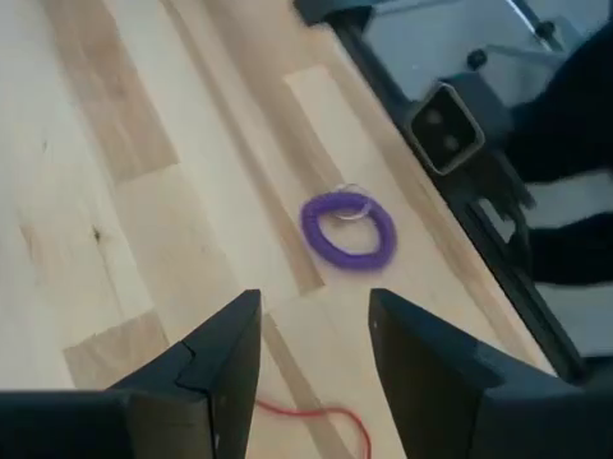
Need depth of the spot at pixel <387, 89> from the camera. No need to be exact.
around 0.29 m
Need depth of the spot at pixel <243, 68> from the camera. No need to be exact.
around 0.27 m
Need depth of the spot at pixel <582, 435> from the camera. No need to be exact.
around 0.04 m
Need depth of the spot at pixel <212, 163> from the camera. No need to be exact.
around 0.24 m
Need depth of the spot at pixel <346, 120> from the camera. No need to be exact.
around 0.28 m
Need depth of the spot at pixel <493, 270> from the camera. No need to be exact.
around 0.26 m
